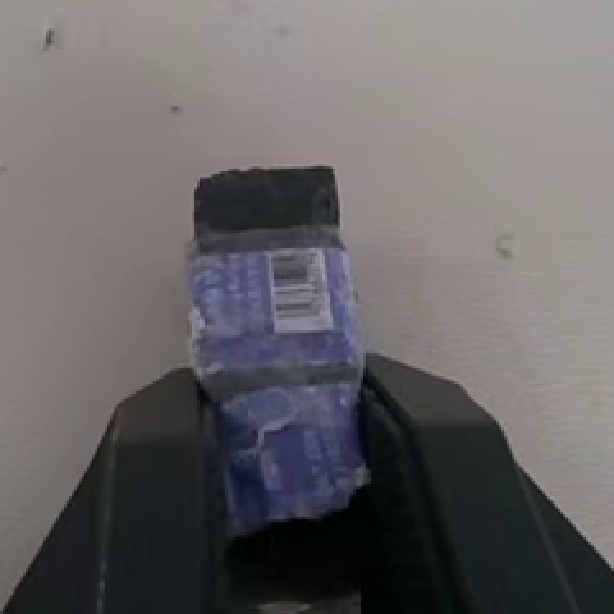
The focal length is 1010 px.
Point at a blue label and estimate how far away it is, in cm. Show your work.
Location: (272, 336)
Edge pixels: (213, 394), (356, 384)
Size in the image = √((356 − 213)² + (394 − 384)²) = 143 px
Physical size ≈ 1.2 cm
Distance from the camera = focal length × physical size / size in the image = 1010 × 1.2 / 143 = 8.5 cm
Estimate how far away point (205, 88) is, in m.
0.132
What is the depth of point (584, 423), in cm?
10.7
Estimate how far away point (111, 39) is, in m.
0.138
